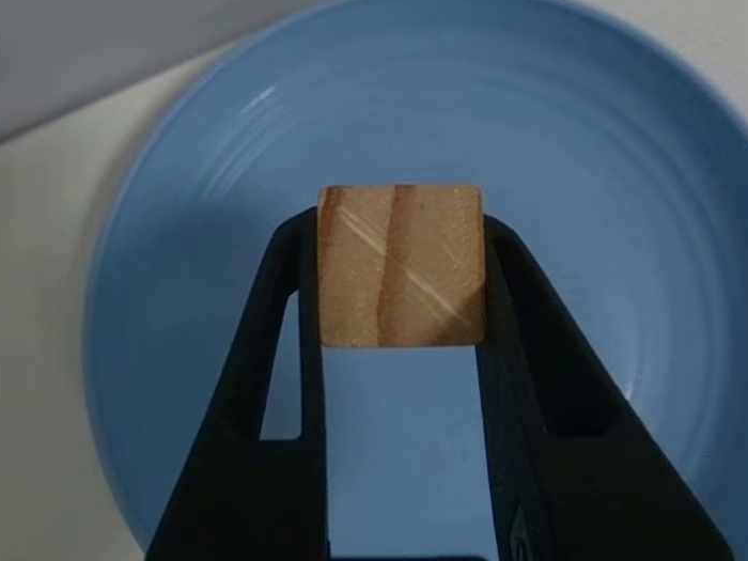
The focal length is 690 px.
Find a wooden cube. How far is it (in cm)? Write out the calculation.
Position in the image: (402, 266)
Edges: (317, 266), (485, 266)
Size in the image = 485 − 317 = 168 px
Real size ≈ 2.7 cm
Distance = focal length × real size ÷ size in the image = 690 × 2.7 ÷ 168 = 11.1 cm
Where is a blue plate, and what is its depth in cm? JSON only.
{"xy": [666, 212], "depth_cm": 20.2}
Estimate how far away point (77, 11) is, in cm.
19.3
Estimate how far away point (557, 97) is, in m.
0.212
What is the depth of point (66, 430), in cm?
22.3
